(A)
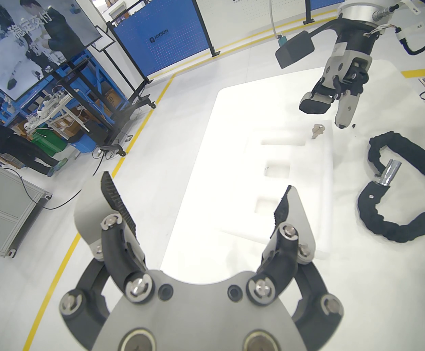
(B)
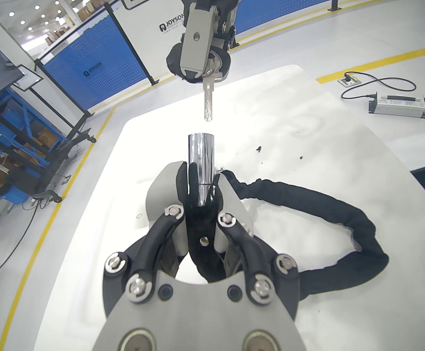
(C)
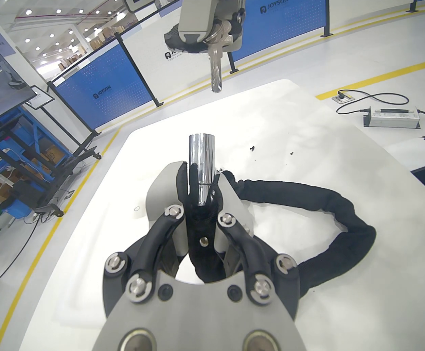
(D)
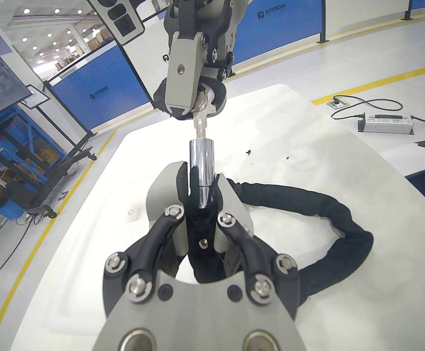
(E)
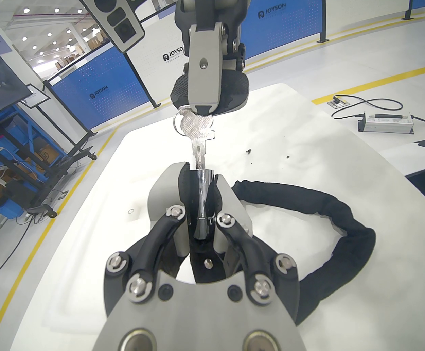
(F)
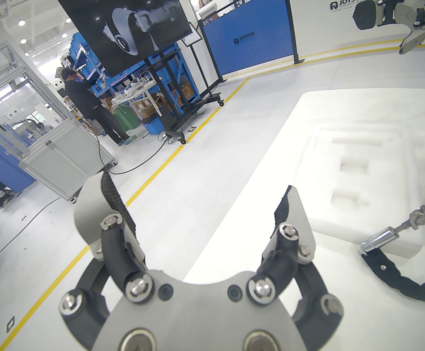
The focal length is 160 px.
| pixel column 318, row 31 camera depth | 2.24 m |
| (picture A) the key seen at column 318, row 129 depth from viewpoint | 0.36 m |
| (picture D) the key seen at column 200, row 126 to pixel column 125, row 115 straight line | 3.64 m |
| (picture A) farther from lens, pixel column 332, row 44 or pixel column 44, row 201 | pixel column 44, row 201 |
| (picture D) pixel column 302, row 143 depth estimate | 0.31 m |
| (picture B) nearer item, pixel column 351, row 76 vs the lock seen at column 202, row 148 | the lock seen at column 202, row 148 |
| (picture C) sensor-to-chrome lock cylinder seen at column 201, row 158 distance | 0.12 m |
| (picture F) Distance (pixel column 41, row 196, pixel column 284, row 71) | 5.39 m |
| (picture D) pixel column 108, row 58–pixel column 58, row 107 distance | 1.38 m |
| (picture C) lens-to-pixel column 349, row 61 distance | 1.66 m |
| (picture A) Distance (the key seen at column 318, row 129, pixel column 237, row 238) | 0.29 m |
